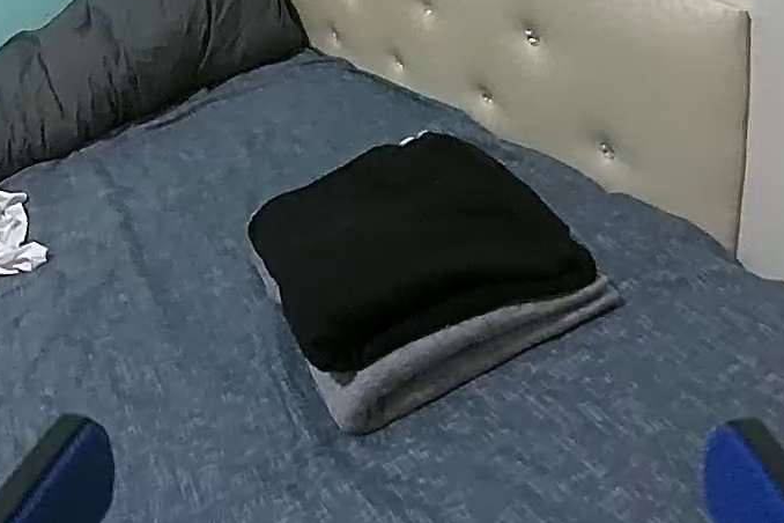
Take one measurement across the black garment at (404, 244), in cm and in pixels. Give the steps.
Real size ≈ 22.1 cm
Opposite edges: (278, 291), (538, 196)
Size in the image = √((538 − 278)² + (291 − 196)²) = 277 px
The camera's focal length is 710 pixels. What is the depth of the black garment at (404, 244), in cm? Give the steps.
Distance = focal length × real size ÷ size in the image = 710 × 22.1 ÷ 277 = 56.6 cm
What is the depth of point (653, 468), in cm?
42.1
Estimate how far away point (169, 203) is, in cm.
92.4
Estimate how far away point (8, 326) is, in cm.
73.8
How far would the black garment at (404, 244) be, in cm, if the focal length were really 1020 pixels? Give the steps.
Distance = focal length × real size ÷ size in the image = 1020 × 22.1 ÷ 277 = 81.4 cm
